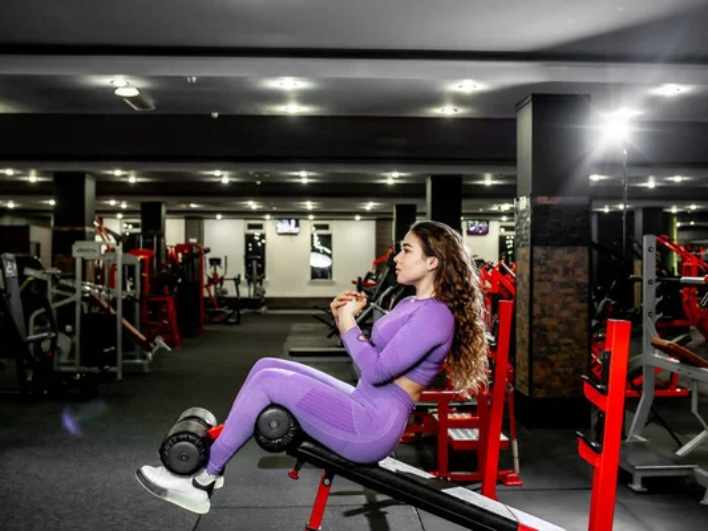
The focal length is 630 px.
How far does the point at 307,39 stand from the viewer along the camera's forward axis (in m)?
4.53

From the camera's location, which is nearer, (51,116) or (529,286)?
(529,286)

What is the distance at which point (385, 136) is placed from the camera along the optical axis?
7.81 metres

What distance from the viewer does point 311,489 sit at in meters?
3.60

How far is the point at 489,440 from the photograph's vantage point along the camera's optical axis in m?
3.22

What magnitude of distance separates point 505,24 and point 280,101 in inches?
107

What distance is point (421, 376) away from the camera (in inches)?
87.2

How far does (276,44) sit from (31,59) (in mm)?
1863

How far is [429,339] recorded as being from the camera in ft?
7.07

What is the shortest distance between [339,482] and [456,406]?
0.86 meters

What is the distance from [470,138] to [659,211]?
32.2 ft

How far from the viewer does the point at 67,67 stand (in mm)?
4771

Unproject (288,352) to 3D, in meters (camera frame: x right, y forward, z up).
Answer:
(-0.91, 8.79, -1.22)

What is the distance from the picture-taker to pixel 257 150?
771 cm

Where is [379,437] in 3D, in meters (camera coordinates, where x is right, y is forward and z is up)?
(0.09, 2.16, -0.59)

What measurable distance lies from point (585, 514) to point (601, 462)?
4.98 feet

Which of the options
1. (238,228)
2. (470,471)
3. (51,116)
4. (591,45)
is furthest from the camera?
(238,228)

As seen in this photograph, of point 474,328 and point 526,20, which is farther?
point 526,20

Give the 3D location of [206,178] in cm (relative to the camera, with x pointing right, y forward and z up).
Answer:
(-277, 1185, 164)

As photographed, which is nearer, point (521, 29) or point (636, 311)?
point (521, 29)

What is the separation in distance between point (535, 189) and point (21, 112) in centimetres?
555

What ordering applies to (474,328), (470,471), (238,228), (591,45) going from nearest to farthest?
(474,328)
(470,471)
(591,45)
(238,228)

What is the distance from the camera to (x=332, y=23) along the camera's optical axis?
13.8 ft
